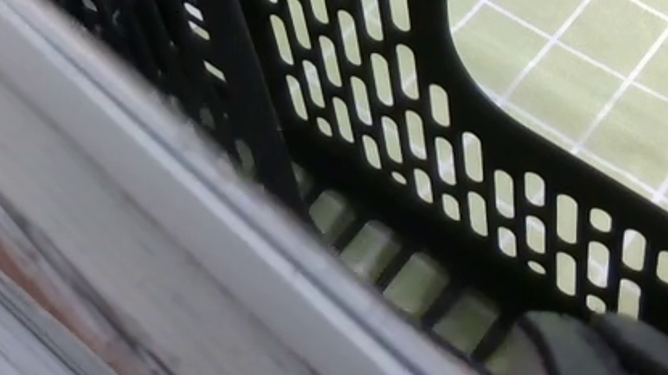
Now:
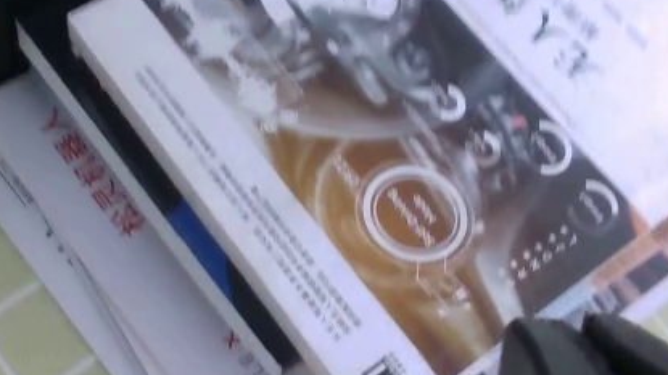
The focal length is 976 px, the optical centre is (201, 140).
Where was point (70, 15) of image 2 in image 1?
out of view
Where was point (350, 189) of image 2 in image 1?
out of view
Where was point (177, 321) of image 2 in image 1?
out of view
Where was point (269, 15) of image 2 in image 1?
out of view
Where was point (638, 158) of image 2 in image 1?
out of view
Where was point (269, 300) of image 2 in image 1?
out of view
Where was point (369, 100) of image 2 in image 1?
out of view
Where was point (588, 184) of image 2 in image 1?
out of view
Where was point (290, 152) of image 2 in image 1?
out of view
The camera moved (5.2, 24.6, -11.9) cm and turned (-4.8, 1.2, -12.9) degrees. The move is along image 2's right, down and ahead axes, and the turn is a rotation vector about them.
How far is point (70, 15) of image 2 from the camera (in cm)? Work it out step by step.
In image 1: out of view, so can't triangulate
Estimated depth ≈ 38.4 cm
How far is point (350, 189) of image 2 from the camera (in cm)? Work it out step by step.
In image 1: out of view, so can't triangulate
Estimated depth ≈ 35.9 cm
